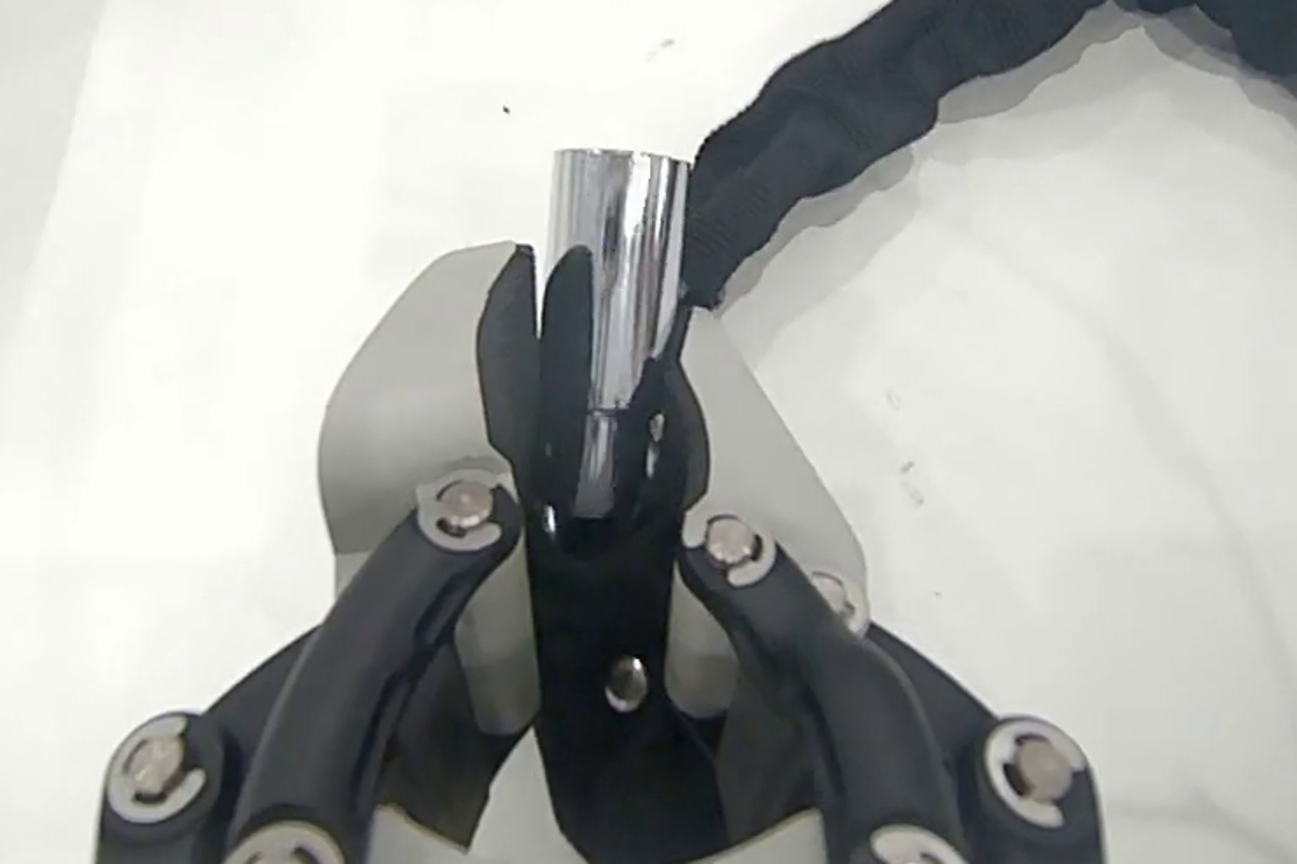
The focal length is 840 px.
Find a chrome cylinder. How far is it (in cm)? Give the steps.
Position in the image: (623, 205)
Edge pixels: (595, 517), (622, 151)
Span in the image = sqrt((622 - 595)^2 + (517 - 151)^2) = 367 px
Actual span ≈ 5.2 cm
Depth = focal length * actual span / span in the image = 840 * 5.2 / 367 = 11.9 cm
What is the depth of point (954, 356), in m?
0.14
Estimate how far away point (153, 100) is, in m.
0.18
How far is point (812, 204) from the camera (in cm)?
15.7
